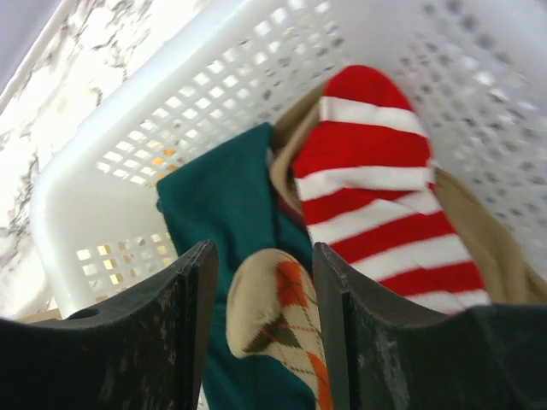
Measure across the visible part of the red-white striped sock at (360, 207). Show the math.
True size: about 7.5 cm
Opposite edges: (307, 228), (432, 179)
Size in pixels = sqrt((432 - 307)^2 + (228 - 179)^2) = 134 px
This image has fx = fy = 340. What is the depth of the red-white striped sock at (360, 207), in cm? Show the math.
Depth = focal length * true size / size in pixels = 340 * 7.5 / 134 = 19.0 cm
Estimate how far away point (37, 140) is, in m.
0.349
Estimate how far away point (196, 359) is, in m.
0.111
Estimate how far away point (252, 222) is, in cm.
22.1
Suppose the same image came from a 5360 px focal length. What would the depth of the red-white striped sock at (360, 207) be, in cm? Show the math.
Depth = focal length * true size / size in pixels = 5360 * 7.5 / 134 = 300.0 cm
